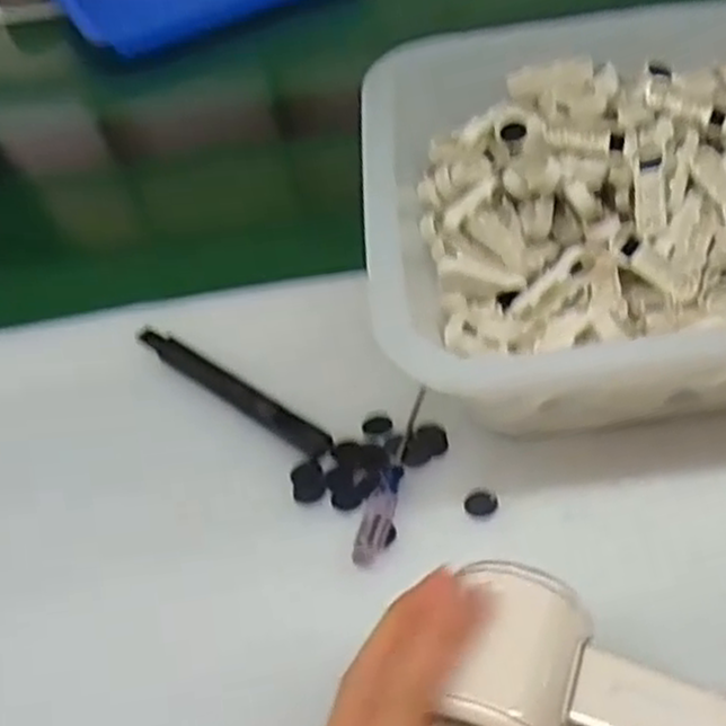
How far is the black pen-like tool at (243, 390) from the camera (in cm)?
45.1
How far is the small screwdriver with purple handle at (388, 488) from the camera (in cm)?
41.2
